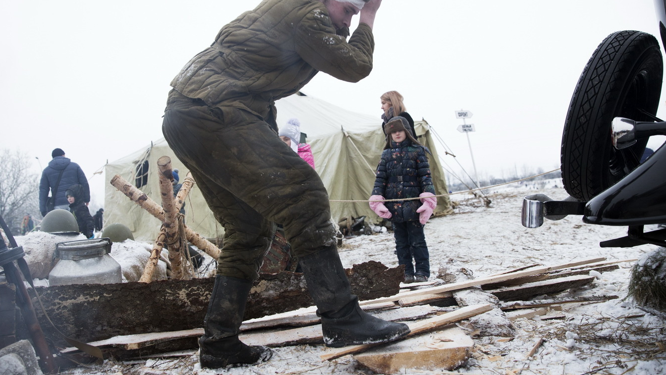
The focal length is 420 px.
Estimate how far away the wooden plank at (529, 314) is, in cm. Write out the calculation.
Edges: (506, 316), (547, 311)
Actual size ≈ 25.2 cm
Size in the image = sqrt((547 - 506)^2 + (316 - 311)^2) = 41 px
Distance = focal length * actual size / size in the image = 420 * 25.2 / 41 = 258.1 cm
